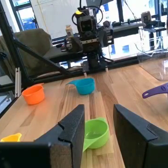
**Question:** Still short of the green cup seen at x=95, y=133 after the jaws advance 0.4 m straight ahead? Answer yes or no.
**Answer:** no

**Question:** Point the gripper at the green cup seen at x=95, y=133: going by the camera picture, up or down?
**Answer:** down

